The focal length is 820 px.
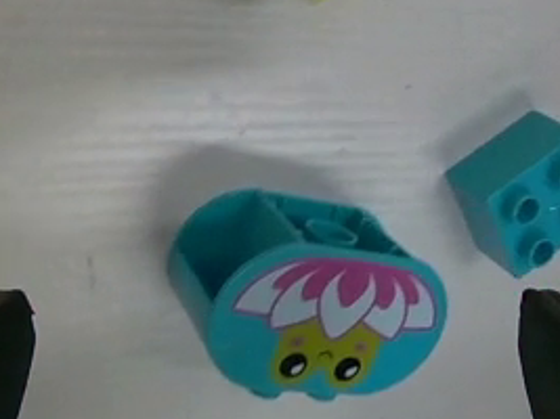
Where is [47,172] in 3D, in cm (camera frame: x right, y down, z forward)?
(-5.1, -0.8, 18.1)

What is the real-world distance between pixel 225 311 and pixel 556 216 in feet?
0.325

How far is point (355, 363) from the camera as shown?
7.78 inches

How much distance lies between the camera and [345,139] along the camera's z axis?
0.680ft

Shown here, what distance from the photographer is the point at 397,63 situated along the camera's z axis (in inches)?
8.04

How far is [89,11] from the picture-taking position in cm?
17.0

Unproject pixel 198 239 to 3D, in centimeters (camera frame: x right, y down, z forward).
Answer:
(-2.0, 0.7, 19.8)

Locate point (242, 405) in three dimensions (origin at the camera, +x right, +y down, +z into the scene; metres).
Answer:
(-0.010, 0.055, 0.230)

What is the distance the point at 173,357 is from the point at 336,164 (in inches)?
2.59

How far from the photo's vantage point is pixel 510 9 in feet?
0.689

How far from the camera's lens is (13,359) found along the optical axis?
14.4 centimetres

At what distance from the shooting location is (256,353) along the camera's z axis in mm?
185

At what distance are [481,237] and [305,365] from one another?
7.0 centimetres

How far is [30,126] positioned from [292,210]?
0.066m

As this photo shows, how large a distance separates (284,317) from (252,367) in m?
0.014

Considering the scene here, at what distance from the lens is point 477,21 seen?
0.208 m

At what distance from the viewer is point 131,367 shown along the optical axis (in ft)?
0.692
